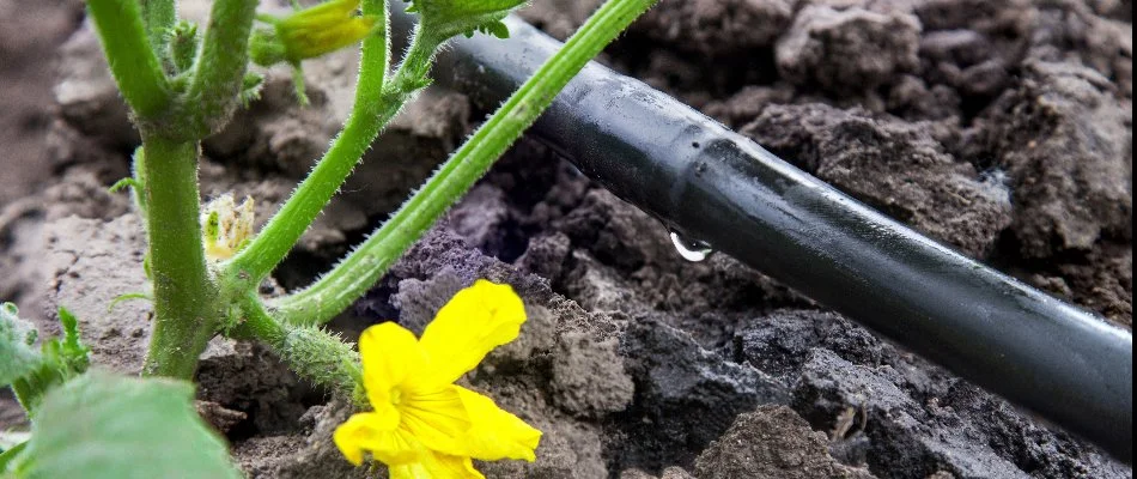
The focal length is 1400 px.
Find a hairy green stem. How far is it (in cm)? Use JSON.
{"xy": [176, 261], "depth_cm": 20.6}
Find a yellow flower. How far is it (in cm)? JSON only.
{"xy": [226, 225], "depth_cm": 24.1}
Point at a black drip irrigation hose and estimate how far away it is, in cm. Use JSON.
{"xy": [819, 241], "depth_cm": 24.1}
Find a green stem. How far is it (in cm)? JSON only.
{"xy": [336, 156], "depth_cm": 21.7}
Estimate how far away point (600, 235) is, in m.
0.289
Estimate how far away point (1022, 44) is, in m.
0.339
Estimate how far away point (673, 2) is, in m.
0.337
